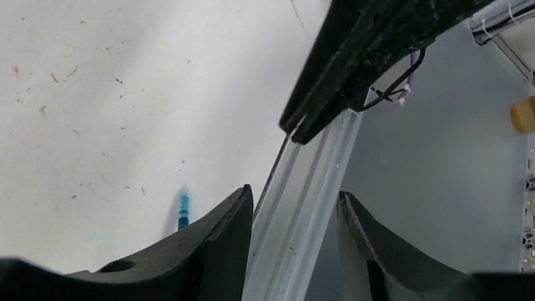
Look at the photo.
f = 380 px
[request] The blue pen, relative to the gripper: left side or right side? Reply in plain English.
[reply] To line up with the blue pen, the gripper must shift left.
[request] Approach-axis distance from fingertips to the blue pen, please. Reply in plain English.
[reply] Looking down the gripper's axis, the fingertips are behind the blue pen by 12.0 centimetres.
